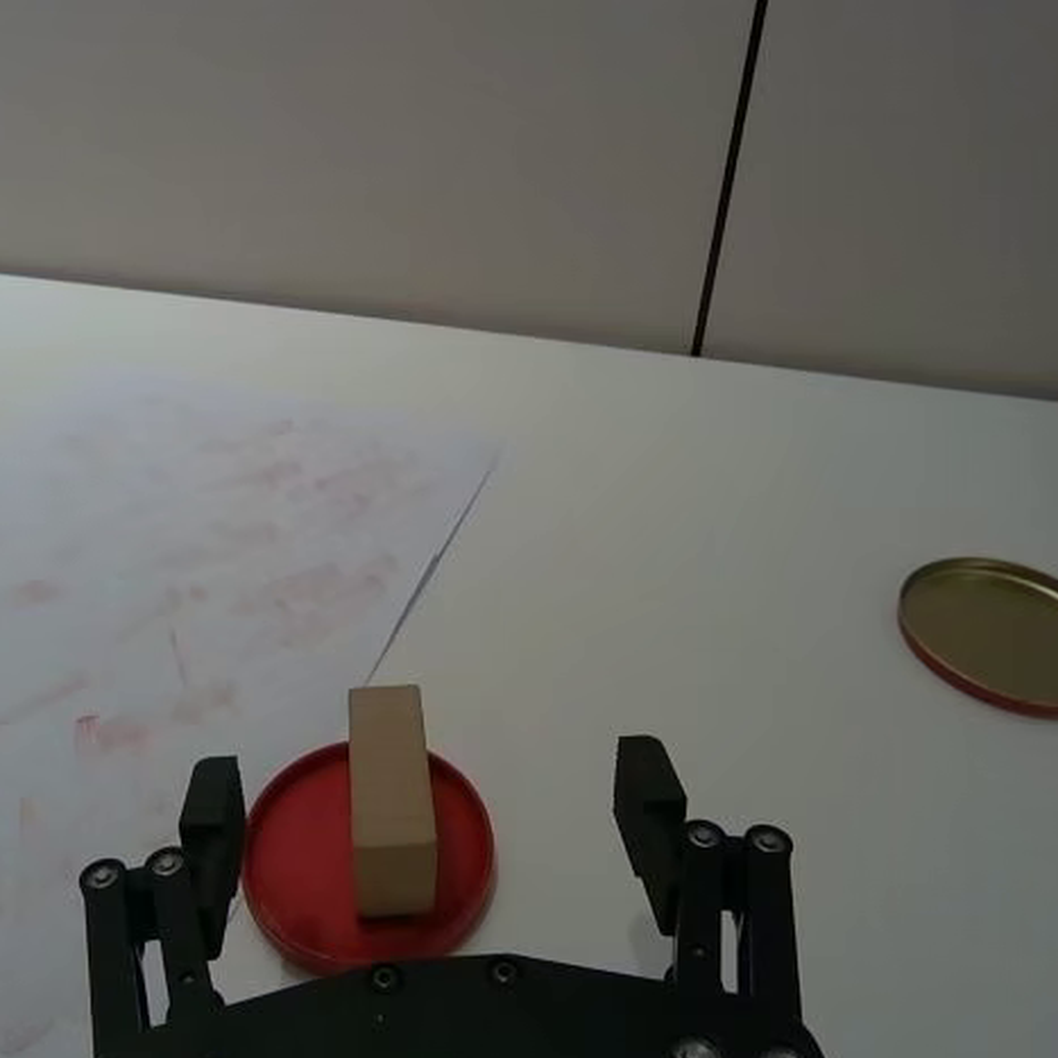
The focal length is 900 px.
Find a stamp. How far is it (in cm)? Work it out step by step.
Pixel: (393, 794)
Edges: (387, 687), (397, 918)
Size in the image = √((397 − 387)² + (918 − 687)²) = 231 px
Actual size ≈ 5.6 cm
Distance from the camera = focal length × actual size ÷ size in the image = 900 × 5.6 ÷ 231 = 21.8 cm
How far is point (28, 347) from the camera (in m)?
0.446
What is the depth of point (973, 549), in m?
0.316
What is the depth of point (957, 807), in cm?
24.5
